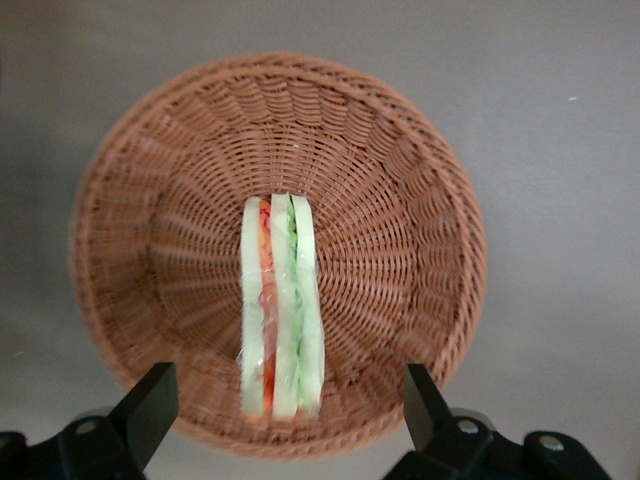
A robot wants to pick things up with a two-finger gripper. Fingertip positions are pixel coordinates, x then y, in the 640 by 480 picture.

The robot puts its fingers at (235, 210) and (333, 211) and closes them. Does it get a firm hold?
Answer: No

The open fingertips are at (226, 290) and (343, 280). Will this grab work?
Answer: Yes

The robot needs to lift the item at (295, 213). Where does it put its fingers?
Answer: [[235, 307], [337, 304]]

